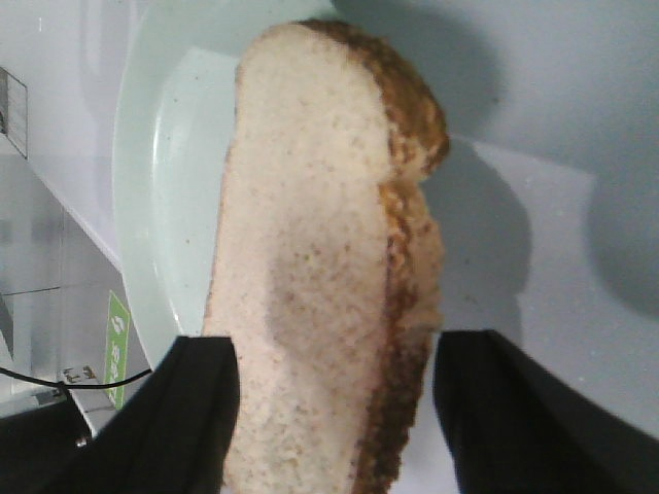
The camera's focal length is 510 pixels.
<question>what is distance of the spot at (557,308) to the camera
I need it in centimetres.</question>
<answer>11.7 centimetres.</answer>
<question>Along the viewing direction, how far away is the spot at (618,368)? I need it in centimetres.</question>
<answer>10.9 centimetres.</answer>
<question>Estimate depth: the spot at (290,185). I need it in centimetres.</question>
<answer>13.7 centimetres.</answer>
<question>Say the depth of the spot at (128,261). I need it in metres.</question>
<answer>0.256 metres.</answer>
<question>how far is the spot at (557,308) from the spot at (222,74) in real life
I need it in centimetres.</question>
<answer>15.0 centimetres.</answer>
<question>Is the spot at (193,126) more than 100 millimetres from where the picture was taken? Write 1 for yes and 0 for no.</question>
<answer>1</answer>
